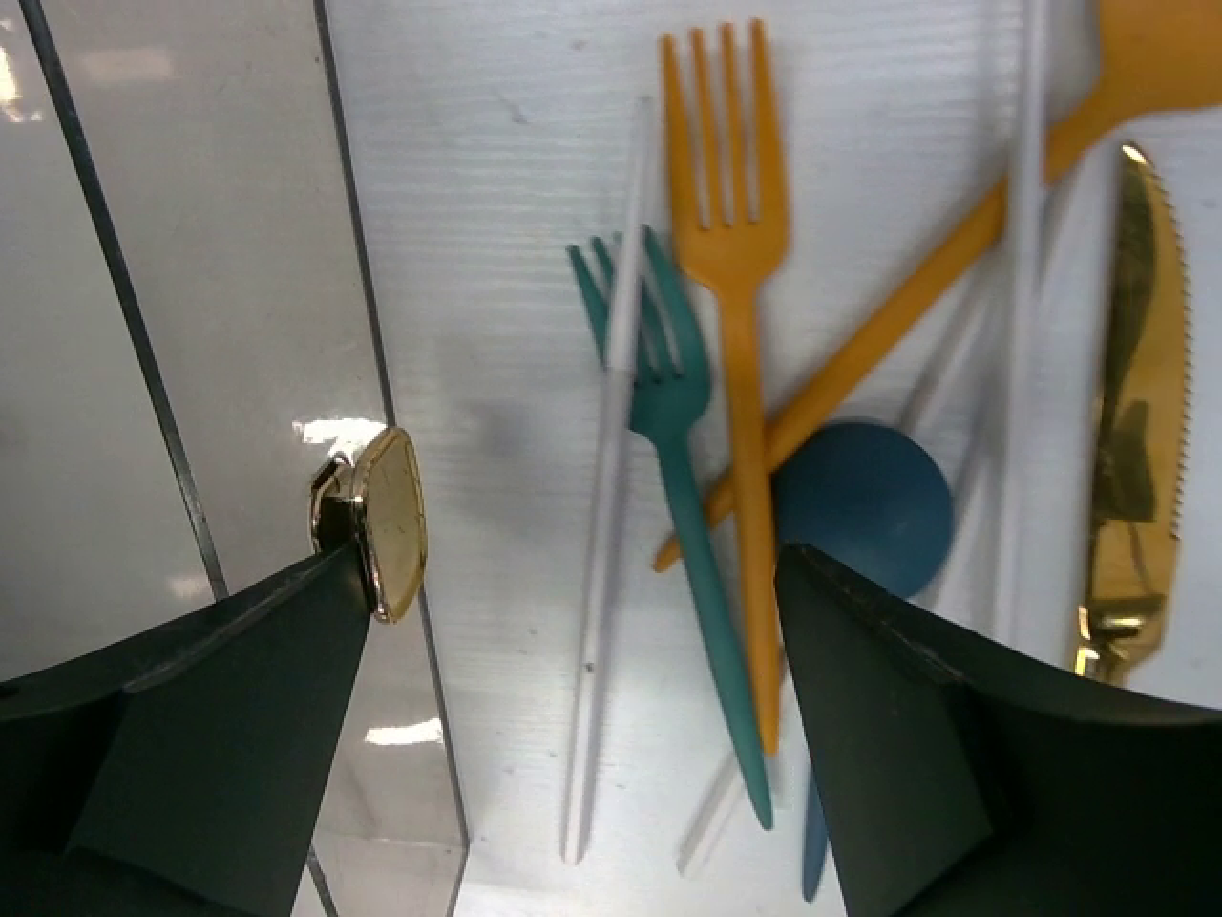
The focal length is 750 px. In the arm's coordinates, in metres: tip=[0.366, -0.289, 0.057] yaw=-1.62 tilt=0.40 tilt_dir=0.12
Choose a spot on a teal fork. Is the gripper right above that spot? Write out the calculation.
Teal fork: pixel (674, 478)
Where the gripper would land: (590, 475)
Error right in the picture ~ 0.020 m
Error up in the picture ~ 0.004 m
Picture right, in the arm's axes = (cos(yaw), sin(yaw)) = (cos(-1.62), sin(-1.62)) = (-0.049, -0.999)
Picture up, in the arm's axes = (-sin(yaw), cos(yaw)) = (0.999, -0.049)
Move = error right * picture right + error up * picture up = 0.020 * (-0.049, -0.999) + 0.004 * (0.999, -0.049) = (0.003, -0.020) m
New position = tip + move = (0.366, -0.289) + (0.003, -0.020) = (0.369, -0.309) m
Length of the move = sqrt(0.003**2 + (-0.020)**2) = 0.02022 m
Lined up (within 0.02 m)? 0.02022 >= 0.02, so no
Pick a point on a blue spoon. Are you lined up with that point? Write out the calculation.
Blue spoon: pixel (863, 505)
Where the gripper would land: (590, 475)
Error right in the picture ~ 0.061 m
Error up in the picture ~ 0.003 m
Picture right, in the arm's axes = (cos(yaw), sin(yaw)) = (cos(-1.62), sin(-1.62)) = (-0.049, -0.999)
Picture up, in the arm's axes = (-sin(yaw), cos(yaw)) = (0.999, -0.049)
Move = error right * picture right + error up * picture up = 0.061 * (-0.049, -0.999) + 0.003 * (0.999, -0.049) = (0.000, -0.061) m
New position = tip + move = (0.366, -0.289) + (0.000, -0.061) = (0.366, -0.350) m
Length of the move = sqrt(0.000**2 + (-0.061)**2) = 0.061 m
Lined up (within 0.02 m)? 0.061 >= 0.02, so no
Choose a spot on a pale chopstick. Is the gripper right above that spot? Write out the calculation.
Pale chopstick: pixel (604, 575)
Where the gripper would land: (590, 475)
Error right in the picture ~ 0.003 m
Error up in the picture ~ -0.030 m
Picture right, in the arm's axes = (cos(yaw), sin(yaw)) = (cos(-1.62), sin(-1.62)) = (-0.049, -0.999)
Picture up, in the arm's axes = (-sin(yaw), cos(yaw)) = (0.999, -0.049)
Move = error right * picture right + error up * picture up = 0.003 * (-0.049, -0.999) + (-0.030) * (0.999, -0.049) = (-0.030, -0.002) m
New position = tip + move = (0.366, -0.289) + (-0.030, -0.002) = (0.336, -0.291) m
Length of the move = sqrt((-0.030)**2 + (-0.002)**2) = 0.030 m
Lined up (within 0.02 m)? 0.030 >= 0.02, so no
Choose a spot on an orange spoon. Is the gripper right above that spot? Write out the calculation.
Orange spoon: pixel (936, 268)
Where the gripper would land: (590, 475)
Error right in the picture ~ 0.068 m
Error up in the picture ~ 0.052 m
Picture right, in the arm's axes = (cos(yaw), sin(yaw)) = (cos(-1.62), sin(-1.62)) = (-0.049, -0.999)
Picture up, in the arm's axes = (-sin(yaw), cos(yaw)) = (0.999, -0.049)
Move = error right * picture right + error up * picture up = 0.068 * (-0.049, -0.999) + 0.052 * (0.999, -0.049) = (0.049, -0.070) m
New position = tip + move = (0.366, -0.289) + (0.049, -0.070) = (0.415, -0.359) m
Length of the move = sqrt(0.049**2 + (-0.070)**2) = 0.085 m
Lined up (within 0.02 m)? 0.085 >= 0.02, so no
